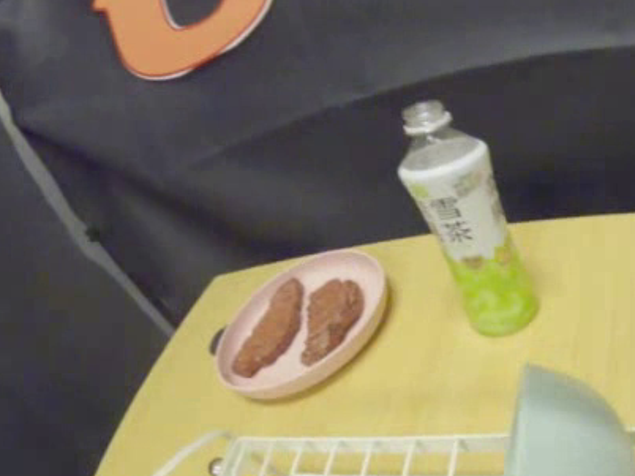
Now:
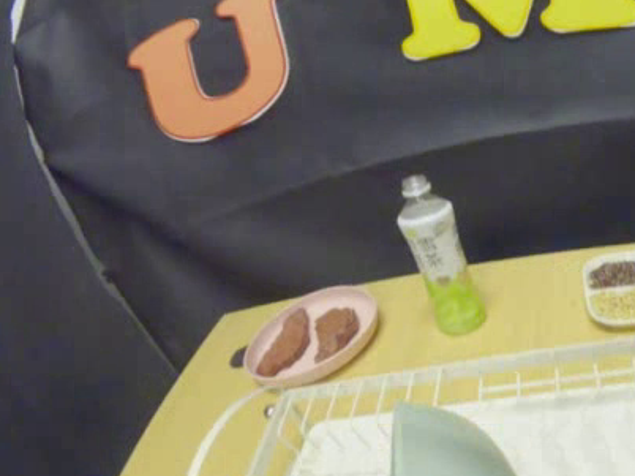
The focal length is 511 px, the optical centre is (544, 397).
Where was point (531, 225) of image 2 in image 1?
[601, 173]
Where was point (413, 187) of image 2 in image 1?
[421, 119]
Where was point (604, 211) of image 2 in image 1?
out of view
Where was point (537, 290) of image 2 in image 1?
[614, 271]
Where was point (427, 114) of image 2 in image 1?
[460, 25]
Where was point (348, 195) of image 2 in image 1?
[358, 127]
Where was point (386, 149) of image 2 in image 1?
[405, 70]
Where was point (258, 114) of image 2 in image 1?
[238, 39]
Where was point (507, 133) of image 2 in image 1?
[575, 50]
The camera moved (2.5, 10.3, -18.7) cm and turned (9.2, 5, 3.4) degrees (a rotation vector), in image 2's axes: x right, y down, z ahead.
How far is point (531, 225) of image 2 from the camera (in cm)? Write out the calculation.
Match in image 1: (601, 173)
Lens distortion: too large to triangulate
Estimated depth ≈ 79.6 cm
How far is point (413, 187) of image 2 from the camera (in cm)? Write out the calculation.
Match in image 1: (421, 119)
Lens distortion: too large to triangulate
Estimated depth ≈ 51.7 cm
